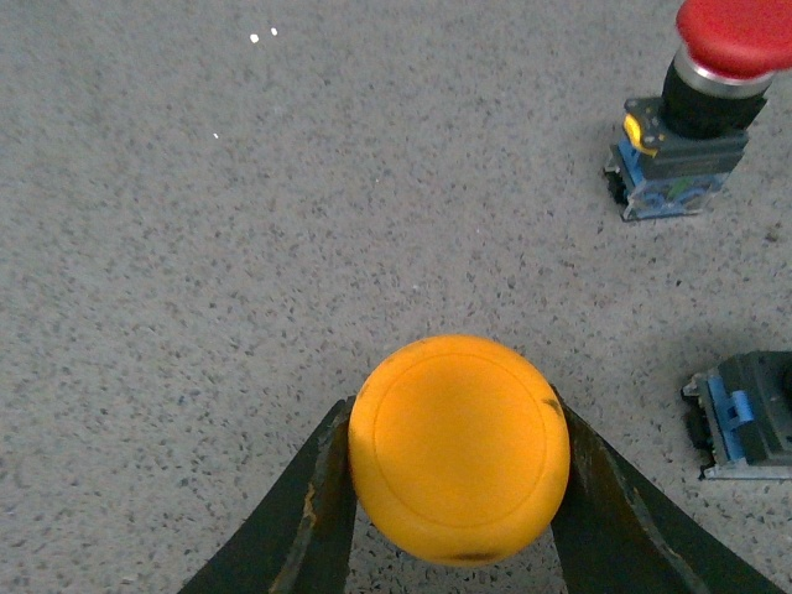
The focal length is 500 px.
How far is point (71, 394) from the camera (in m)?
0.174
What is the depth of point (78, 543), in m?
0.150
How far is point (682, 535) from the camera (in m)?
0.065
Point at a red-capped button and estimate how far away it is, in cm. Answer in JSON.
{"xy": [738, 37], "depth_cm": 13.7}
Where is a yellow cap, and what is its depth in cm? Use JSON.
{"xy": [460, 439], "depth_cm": 8.2}
